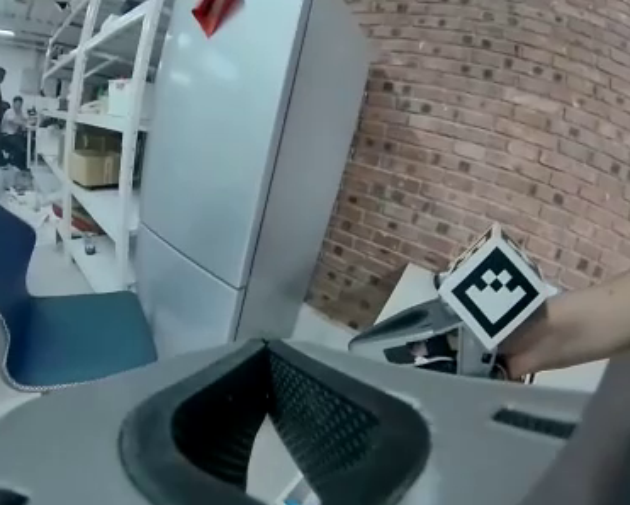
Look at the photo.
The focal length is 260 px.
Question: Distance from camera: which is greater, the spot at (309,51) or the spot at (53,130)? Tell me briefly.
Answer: The spot at (53,130) is the farther one.

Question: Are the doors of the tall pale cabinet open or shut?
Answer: The doors of the tall pale cabinet are shut.

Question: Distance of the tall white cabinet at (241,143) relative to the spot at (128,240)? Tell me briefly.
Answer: Close to 63.2 centimetres.

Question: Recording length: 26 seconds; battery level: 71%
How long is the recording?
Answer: The recording is 26 seconds long.

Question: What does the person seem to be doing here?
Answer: Operating a hand-held gripper

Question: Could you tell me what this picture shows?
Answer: A wide-angle view of a workshop-like room with a tall pale fridge-like cabinet, a brick-patterned wall, white shelving, a blue chair and an arm beside a device topped with a black-and-white marker cube.

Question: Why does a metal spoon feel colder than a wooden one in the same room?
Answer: Metal conducts heat away from your hand faster than wood does.

